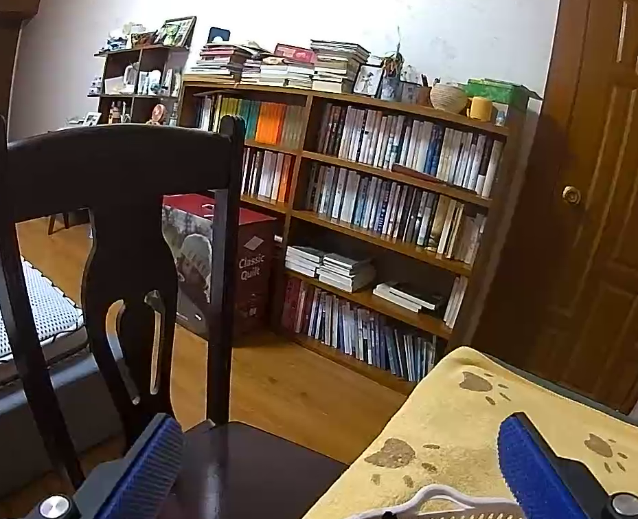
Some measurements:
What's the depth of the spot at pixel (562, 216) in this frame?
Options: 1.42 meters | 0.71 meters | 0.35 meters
1.42 meters
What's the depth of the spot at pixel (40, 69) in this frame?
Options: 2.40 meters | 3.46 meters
3.46 meters
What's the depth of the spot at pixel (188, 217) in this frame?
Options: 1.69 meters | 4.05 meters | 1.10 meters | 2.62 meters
1.69 meters
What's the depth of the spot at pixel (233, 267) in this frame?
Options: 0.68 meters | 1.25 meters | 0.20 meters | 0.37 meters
0.68 meters
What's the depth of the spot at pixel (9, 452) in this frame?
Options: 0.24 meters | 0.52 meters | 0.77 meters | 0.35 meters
0.77 meters
